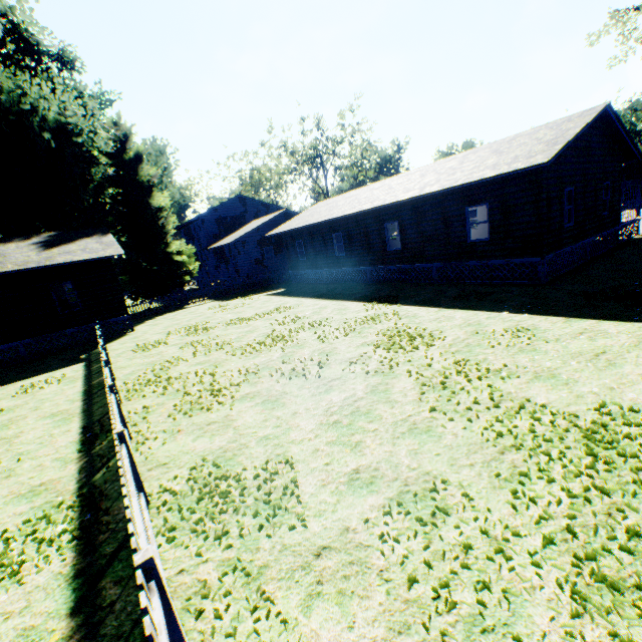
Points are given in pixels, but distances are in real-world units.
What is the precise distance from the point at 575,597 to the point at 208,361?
33.7ft

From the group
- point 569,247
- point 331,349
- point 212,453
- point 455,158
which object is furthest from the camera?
point 455,158

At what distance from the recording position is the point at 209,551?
3818 millimetres

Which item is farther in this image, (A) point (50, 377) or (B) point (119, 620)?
(A) point (50, 377)

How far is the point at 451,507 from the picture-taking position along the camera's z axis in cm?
379

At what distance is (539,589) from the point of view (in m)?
2.84

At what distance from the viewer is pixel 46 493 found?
5.47 m

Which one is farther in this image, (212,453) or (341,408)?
(341,408)

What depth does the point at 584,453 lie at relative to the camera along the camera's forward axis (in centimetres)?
420

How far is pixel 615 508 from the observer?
3414 mm

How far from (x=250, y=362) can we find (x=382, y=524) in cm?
709

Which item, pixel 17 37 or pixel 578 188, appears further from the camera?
pixel 17 37

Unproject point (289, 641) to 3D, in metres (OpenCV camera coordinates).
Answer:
(-0.28, 2.80, 2.80)

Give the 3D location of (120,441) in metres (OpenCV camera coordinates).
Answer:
(-2.73, 1.65, 4.38)

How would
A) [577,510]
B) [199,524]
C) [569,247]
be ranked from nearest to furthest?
[577,510] < [199,524] < [569,247]

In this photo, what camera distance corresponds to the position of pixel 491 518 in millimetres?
3588

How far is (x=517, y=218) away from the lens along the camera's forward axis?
518 inches

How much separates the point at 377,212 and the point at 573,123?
923 centimetres

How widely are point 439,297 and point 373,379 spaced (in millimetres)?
8029

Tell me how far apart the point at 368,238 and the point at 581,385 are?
51.8ft

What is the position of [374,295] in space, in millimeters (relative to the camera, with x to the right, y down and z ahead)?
(2840, -1353, 16984)

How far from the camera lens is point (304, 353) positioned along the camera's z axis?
10016mm

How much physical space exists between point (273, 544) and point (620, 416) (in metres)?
5.26
